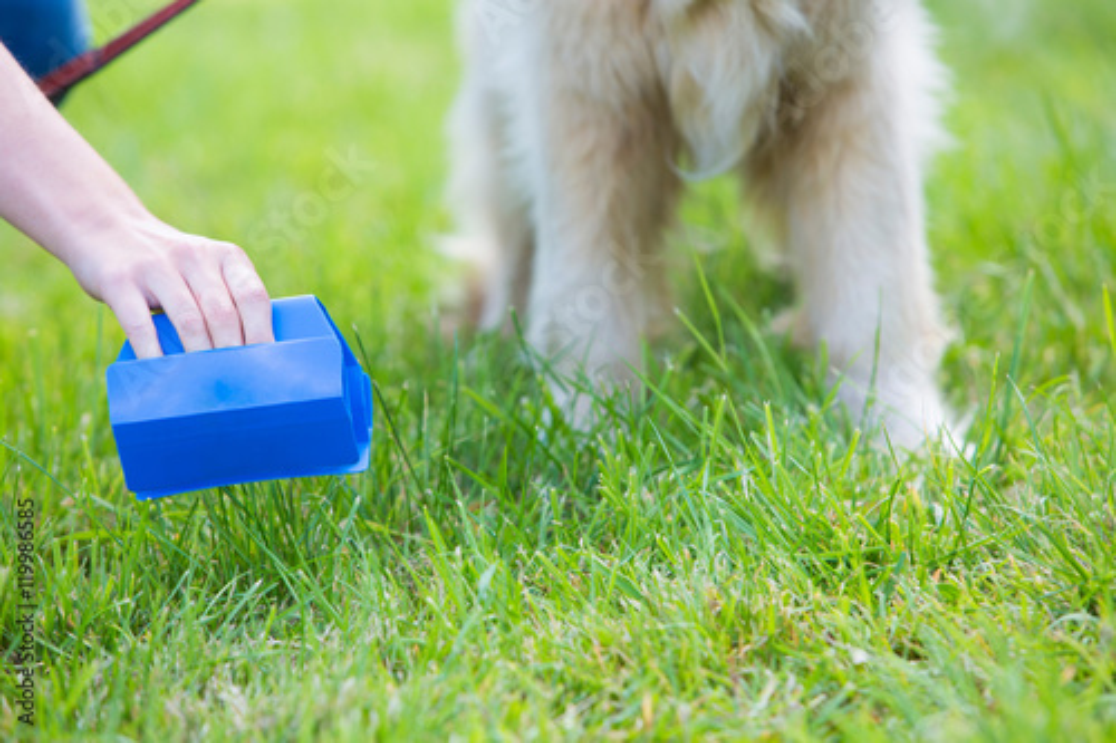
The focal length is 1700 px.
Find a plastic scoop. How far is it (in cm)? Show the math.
Location: (242, 407)
Edge pixels: (112, 429), (371, 387)
Size in the image = √((371 - 112)² + (429 - 387)²) = 262 px
True size ≈ 14.0 cm
Depth = focal length · true size / size in the image = 1700 · 14.0 / 262 = 90.8 cm
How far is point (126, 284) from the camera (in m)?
0.92
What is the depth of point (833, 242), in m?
1.22
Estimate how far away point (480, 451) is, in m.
1.14
